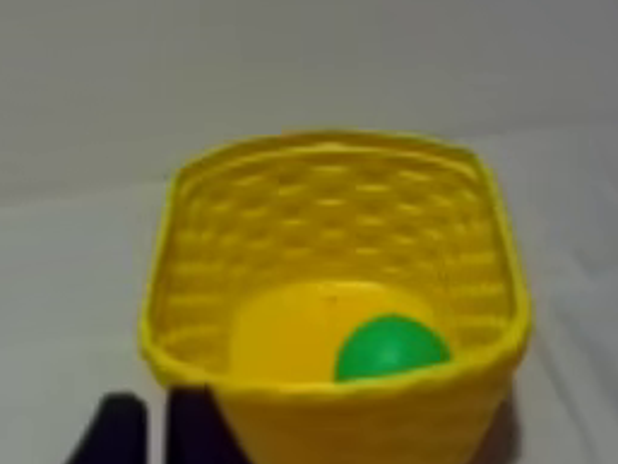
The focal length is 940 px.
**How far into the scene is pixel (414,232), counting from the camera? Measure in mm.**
Roughly 573 millimetres

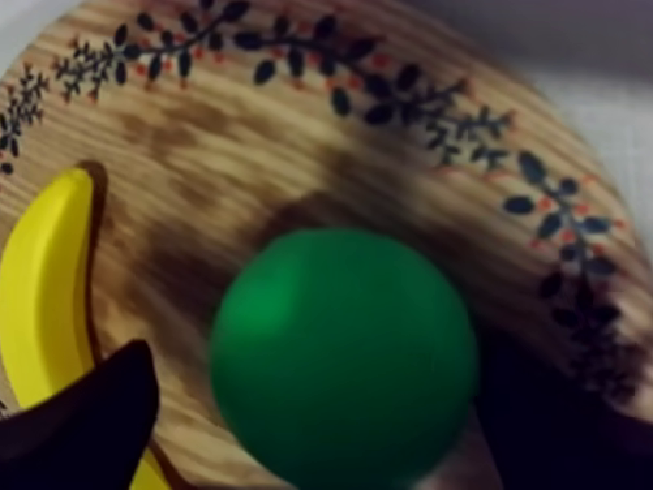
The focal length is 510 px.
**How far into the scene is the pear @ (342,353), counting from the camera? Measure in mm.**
Roughly 98 millimetres

